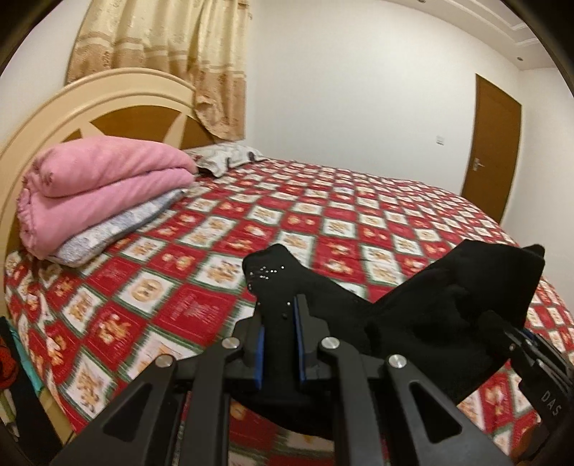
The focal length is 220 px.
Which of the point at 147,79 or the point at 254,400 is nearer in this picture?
the point at 254,400

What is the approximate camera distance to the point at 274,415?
8.1 cm

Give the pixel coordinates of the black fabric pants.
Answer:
(448, 315)

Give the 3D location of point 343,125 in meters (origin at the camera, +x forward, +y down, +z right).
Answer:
(1.897, -1.188, 0.630)

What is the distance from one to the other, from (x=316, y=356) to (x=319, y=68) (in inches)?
95.14

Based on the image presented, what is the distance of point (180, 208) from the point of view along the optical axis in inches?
23.06

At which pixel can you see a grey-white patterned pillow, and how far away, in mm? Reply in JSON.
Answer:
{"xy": [118, 229], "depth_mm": 394}

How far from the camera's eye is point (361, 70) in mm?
1564

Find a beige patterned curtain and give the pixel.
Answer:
(172,53)

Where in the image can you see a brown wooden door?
[493,151]

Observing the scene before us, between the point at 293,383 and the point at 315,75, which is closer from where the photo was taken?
the point at 293,383

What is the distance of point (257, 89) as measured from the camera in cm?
185.2

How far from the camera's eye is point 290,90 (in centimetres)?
181.1

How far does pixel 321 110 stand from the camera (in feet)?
6.117

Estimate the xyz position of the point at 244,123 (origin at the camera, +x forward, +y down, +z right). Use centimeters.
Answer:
(167.9, -104.6, -31.3)

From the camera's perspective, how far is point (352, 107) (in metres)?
1.786

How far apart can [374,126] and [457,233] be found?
1723mm

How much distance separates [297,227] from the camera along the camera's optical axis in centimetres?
53.3

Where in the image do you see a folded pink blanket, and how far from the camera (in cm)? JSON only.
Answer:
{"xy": [104, 189], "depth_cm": 35.8}

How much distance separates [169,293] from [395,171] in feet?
7.695

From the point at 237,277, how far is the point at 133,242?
273 mm

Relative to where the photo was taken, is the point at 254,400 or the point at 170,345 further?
the point at 170,345
